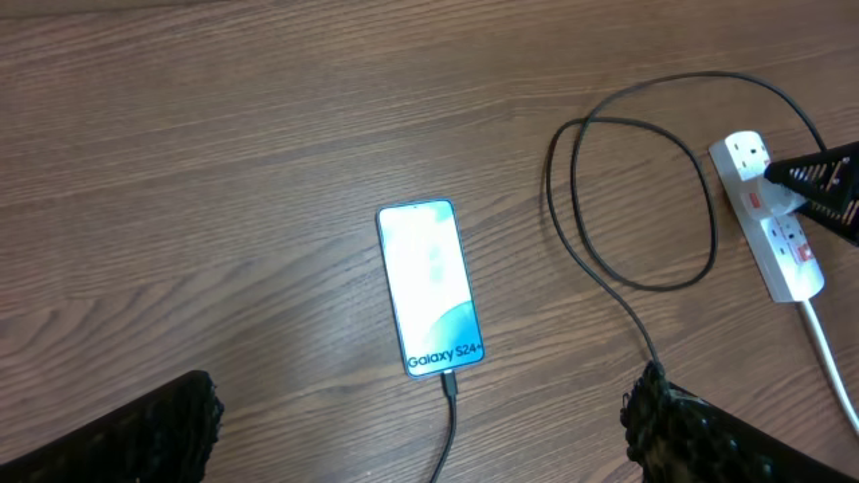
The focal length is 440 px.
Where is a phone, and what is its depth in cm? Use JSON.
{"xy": [419, 230], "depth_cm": 41.4}
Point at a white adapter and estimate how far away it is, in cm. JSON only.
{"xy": [765, 201], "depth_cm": 47.5}
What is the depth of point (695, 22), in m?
0.573
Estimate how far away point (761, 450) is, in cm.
6.4
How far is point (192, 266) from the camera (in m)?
0.367
